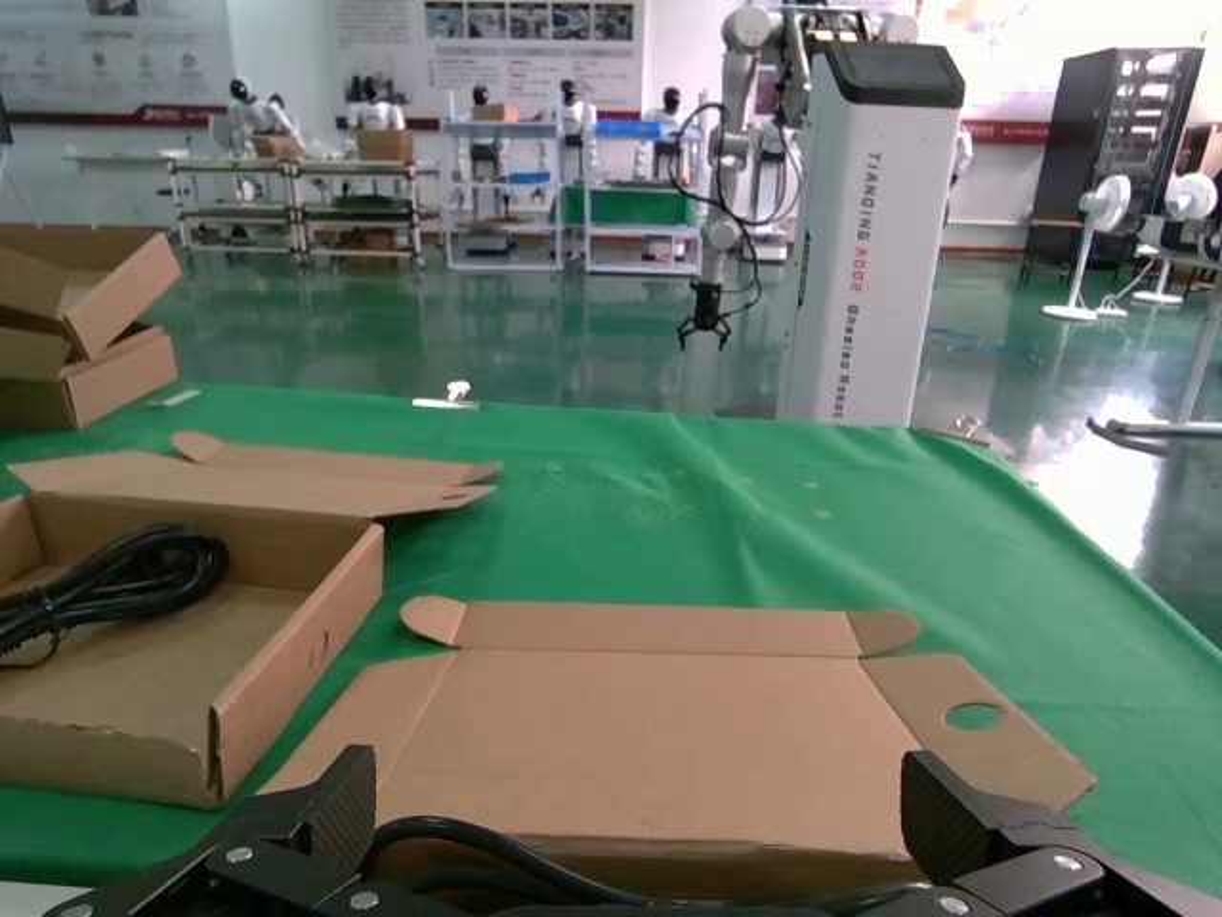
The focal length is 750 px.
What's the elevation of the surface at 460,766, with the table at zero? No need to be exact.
20 millimeters

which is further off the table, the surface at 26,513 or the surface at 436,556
the surface at 26,513

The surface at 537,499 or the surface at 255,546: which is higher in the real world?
the surface at 255,546

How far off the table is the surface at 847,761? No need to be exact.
21 millimeters

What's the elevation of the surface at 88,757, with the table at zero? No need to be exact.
27 millimeters

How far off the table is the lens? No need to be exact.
255 millimeters

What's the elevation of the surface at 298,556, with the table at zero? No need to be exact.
19 millimeters

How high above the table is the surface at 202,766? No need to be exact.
27 millimeters

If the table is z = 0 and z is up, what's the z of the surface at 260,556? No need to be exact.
17 millimeters

